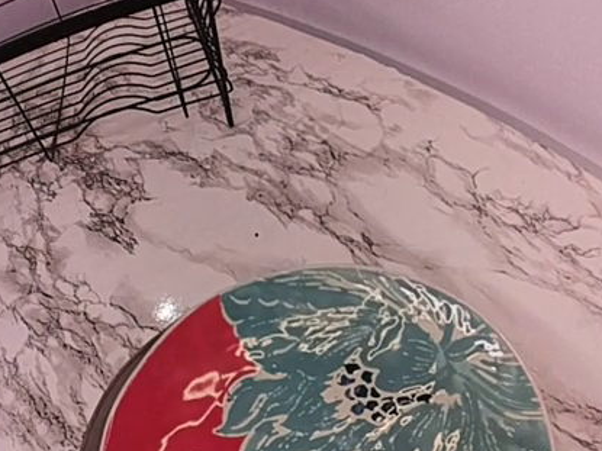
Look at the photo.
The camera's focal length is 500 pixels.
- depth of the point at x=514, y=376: 213 mm.
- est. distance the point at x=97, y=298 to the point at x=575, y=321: 340 mm.
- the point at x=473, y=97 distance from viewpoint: 466 mm.
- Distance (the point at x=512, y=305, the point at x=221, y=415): 202 mm.
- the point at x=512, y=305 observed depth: 312 mm.
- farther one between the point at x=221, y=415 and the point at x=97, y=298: The point at x=97, y=298.
